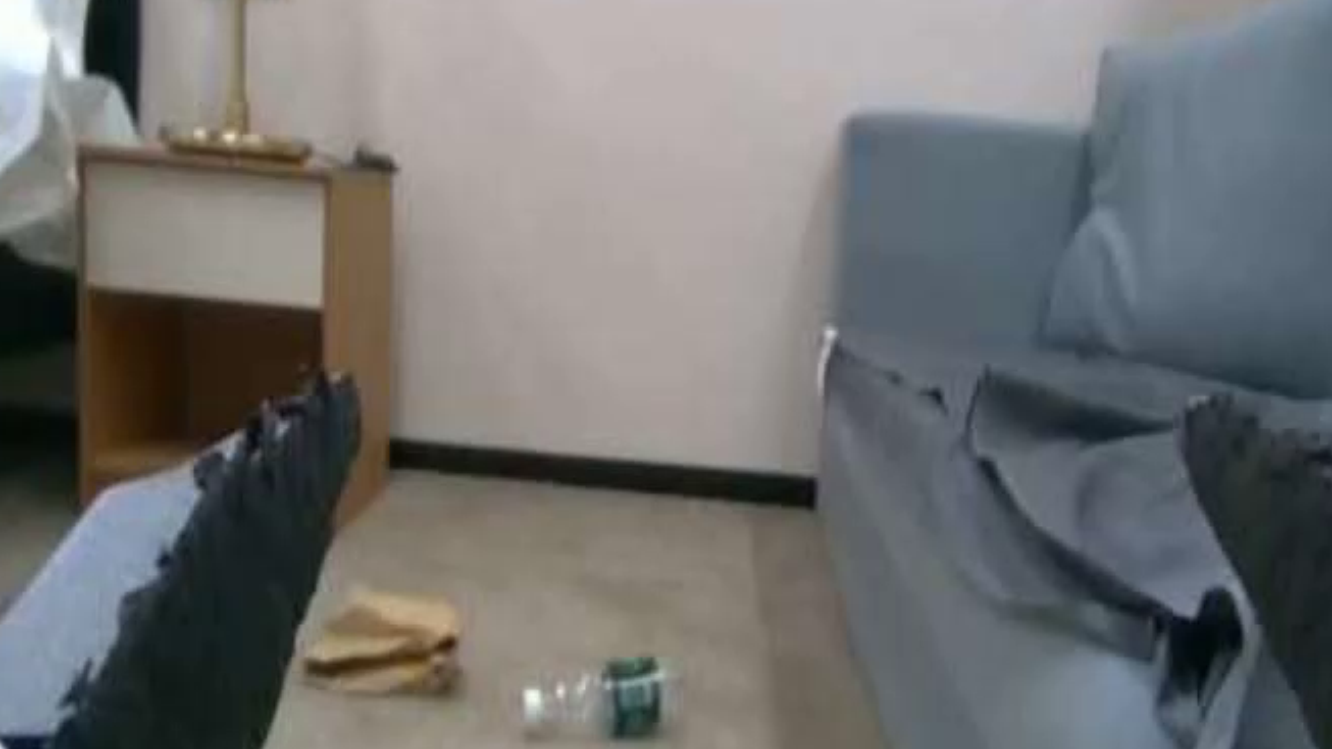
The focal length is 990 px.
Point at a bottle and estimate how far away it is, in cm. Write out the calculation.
Position in the image: (619, 701)
Opposite edges: (523, 696), (661, 696)
Size in the image = 661 - 523 = 138 px
Real size ≈ 15.2 cm
Distance = focal length * real size / size in the image = 990 * 15.2 / 138 = 109.0 cm
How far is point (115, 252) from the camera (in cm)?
149.0
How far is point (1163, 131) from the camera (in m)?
1.492
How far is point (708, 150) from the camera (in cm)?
186.8
